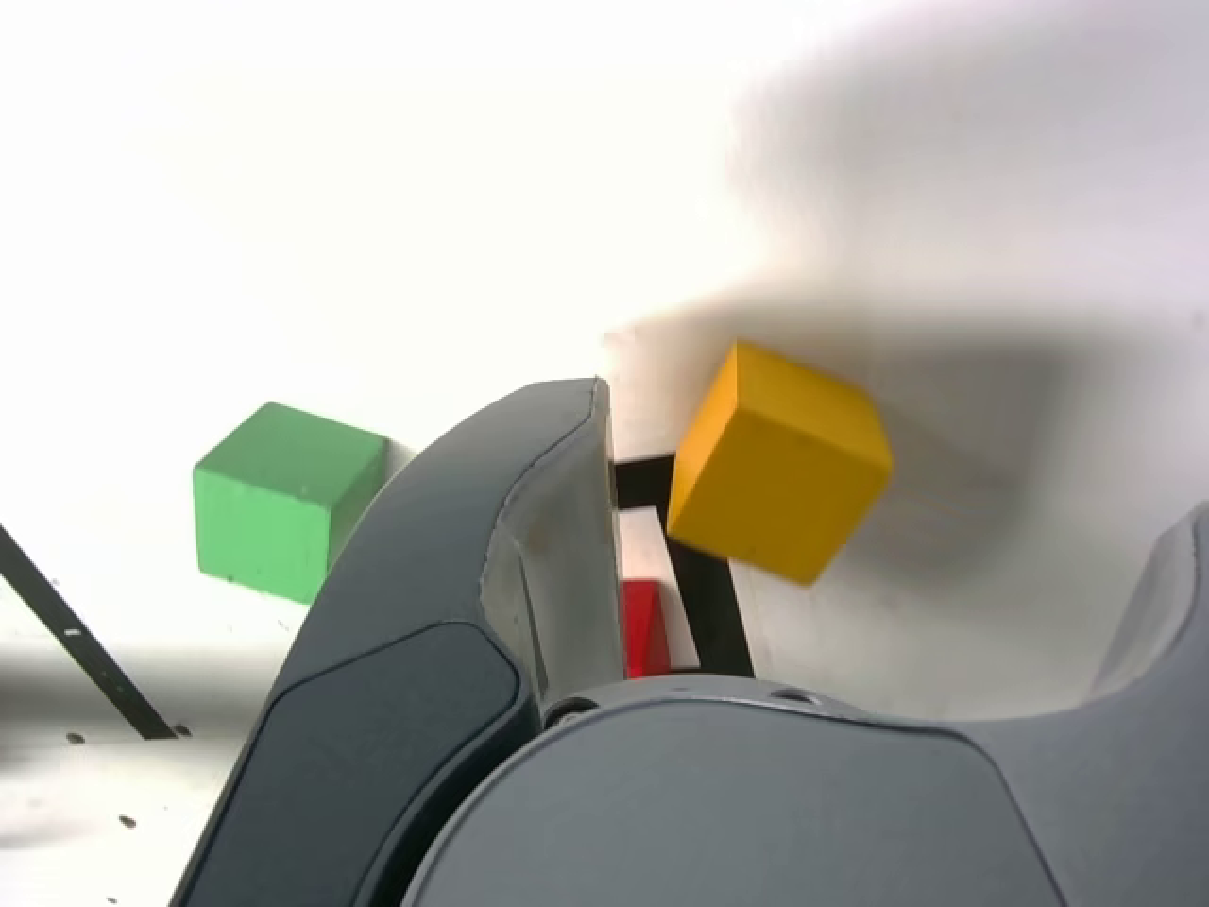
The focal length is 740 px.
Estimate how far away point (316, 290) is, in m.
0.21
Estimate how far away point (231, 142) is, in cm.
19.0
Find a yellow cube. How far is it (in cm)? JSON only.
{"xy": [779, 460], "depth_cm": 17.0}
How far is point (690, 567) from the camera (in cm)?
24.1
